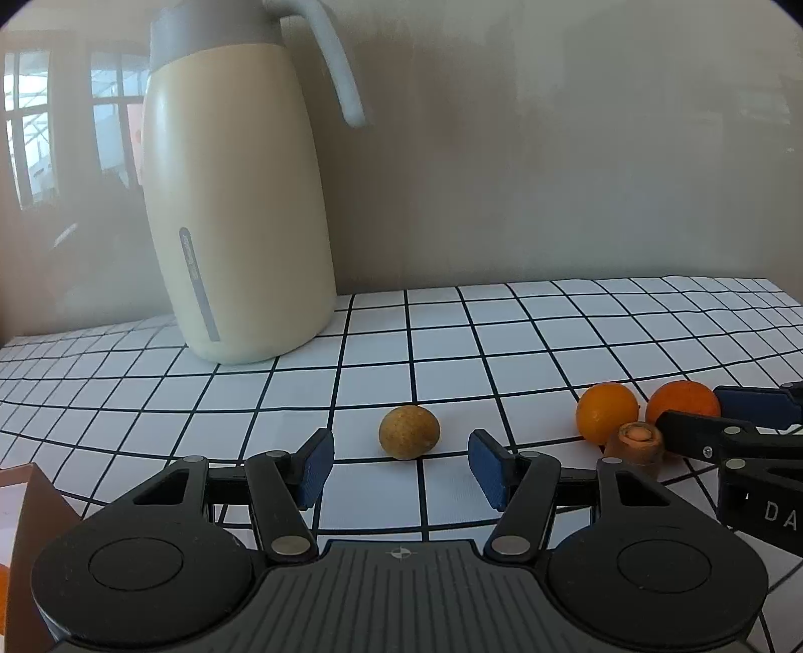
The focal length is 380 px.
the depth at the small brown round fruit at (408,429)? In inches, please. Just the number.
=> 6.6
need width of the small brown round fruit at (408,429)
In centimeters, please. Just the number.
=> 2.8
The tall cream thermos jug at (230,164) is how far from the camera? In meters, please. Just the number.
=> 0.188
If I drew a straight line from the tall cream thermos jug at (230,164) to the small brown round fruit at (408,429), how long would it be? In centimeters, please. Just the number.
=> 18.1
